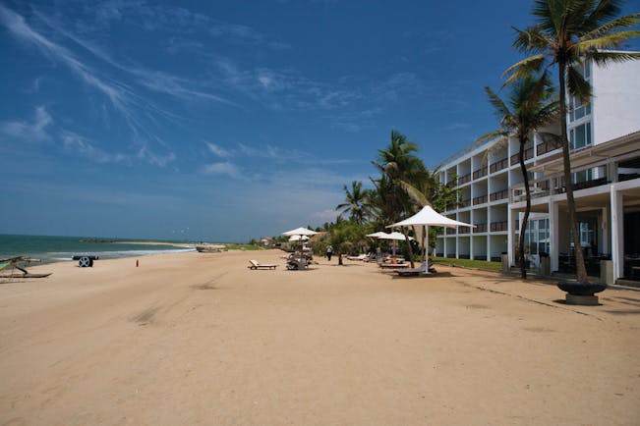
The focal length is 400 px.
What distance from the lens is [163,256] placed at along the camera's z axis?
42.2 metres

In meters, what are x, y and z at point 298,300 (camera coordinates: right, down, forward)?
(-0.56, 2.28, 10.23)

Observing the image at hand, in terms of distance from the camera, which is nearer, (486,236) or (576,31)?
(576,31)

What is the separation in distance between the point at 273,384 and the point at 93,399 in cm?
181

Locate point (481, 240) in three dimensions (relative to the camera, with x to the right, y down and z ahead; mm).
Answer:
(15988, 2778, 39219)

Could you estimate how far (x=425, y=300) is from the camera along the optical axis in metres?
9.93

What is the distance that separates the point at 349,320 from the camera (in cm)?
758

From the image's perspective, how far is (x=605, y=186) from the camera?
44.3 ft

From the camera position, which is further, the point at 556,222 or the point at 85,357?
the point at 556,222

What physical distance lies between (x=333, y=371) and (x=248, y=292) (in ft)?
25.6

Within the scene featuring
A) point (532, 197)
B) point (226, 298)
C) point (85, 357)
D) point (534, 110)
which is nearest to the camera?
point (85, 357)

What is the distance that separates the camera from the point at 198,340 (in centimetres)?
620

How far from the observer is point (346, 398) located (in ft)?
12.8

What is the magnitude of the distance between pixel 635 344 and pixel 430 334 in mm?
2766

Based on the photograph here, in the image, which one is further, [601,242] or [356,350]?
[601,242]

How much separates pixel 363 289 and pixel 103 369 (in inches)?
348

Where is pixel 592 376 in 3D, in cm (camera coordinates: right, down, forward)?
(297, 178, 431)

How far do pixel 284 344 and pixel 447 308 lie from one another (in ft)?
14.1

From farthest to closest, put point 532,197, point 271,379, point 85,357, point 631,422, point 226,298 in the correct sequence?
1. point 532,197
2. point 226,298
3. point 85,357
4. point 271,379
5. point 631,422

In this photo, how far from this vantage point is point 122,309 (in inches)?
364

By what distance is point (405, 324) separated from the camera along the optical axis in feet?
23.4

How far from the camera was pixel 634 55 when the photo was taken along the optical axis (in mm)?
11211

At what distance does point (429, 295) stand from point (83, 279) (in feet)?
48.9
